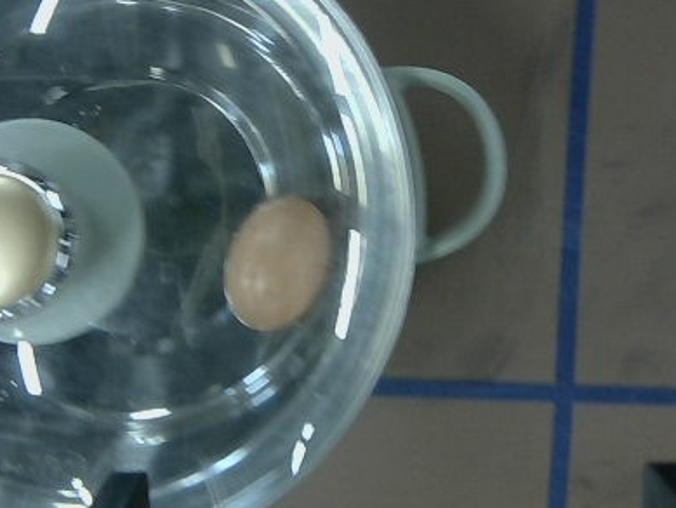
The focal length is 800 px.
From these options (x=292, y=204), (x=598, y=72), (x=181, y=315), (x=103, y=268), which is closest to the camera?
(x=103, y=268)

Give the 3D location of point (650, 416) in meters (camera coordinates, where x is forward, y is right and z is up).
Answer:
(0.415, 0.158, -0.082)

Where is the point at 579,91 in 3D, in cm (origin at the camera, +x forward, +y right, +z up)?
(40.1, 12.2, 8.2)

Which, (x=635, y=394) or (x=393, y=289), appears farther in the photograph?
(x=635, y=394)

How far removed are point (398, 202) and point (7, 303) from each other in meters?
0.135

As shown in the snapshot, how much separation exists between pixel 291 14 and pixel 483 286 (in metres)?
0.181

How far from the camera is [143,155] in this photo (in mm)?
361

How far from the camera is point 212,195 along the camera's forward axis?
365mm

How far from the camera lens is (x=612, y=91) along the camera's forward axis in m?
0.400

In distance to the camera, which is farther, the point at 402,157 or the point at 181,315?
the point at 181,315

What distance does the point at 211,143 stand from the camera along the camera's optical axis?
36.1 centimetres

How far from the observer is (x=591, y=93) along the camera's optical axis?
15.77 inches

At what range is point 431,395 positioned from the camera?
1.365 feet

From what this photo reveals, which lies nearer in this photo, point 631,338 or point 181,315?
point 181,315

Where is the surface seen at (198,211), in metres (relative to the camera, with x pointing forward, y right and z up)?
(0.366, -0.063, 0.020)

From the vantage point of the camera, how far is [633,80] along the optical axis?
400 mm

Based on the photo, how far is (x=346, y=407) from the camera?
0.970ft

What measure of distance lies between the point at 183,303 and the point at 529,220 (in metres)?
0.176

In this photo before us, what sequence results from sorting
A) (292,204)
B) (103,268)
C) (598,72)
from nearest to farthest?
1. (103,268)
2. (292,204)
3. (598,72)

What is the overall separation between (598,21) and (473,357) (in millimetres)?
181

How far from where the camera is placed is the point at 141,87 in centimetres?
35.2

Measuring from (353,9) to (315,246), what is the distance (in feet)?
0.472

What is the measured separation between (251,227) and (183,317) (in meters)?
0.066
